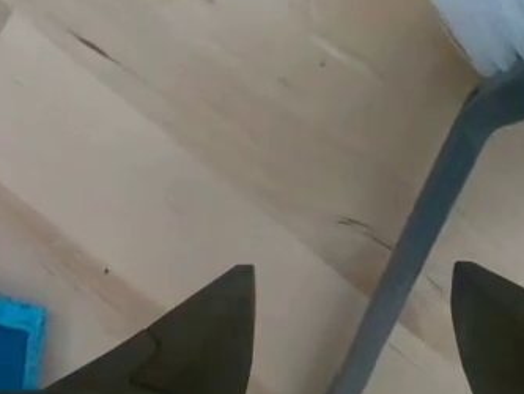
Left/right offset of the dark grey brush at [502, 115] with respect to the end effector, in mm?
right by 25
